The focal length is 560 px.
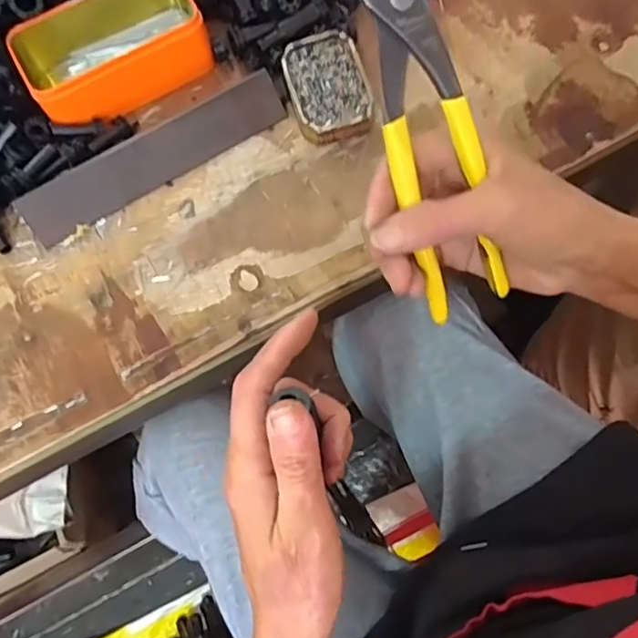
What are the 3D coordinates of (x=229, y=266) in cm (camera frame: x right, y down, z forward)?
(-6.7, -3.8, 44.1)

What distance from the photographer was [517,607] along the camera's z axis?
383 mm

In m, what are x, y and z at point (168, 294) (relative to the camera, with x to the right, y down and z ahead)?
(-0.112, -0.016, 0.436)

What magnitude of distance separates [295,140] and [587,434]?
1.134ft

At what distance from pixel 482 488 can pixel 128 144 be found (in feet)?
1.315

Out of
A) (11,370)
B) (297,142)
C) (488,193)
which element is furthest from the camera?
(297,142)

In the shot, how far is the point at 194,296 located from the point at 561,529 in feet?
1.178

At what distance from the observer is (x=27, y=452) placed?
1.316 ft

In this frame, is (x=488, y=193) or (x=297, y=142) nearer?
(x=488, y=193)

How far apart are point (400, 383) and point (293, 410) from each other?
0.273 m

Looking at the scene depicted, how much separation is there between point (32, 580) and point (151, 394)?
71.8cm

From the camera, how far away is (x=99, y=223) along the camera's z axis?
1.506 ft

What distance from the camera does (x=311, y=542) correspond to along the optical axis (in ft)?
0.776

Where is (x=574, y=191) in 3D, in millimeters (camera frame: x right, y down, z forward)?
(127, -62, 278)

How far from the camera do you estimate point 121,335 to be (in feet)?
1.400

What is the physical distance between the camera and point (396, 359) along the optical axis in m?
0.486

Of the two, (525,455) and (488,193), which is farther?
(525,455)

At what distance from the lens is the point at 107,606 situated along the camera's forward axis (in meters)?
1.046

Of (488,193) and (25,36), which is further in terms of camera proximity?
(25,36)

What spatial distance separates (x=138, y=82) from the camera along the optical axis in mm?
480

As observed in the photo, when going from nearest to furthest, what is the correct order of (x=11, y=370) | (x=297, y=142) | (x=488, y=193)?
(x=488, y=193) → (x=11, y=370) → (x=297, y=142)

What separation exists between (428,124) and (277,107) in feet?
0.402

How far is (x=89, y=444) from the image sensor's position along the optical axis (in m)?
0.429
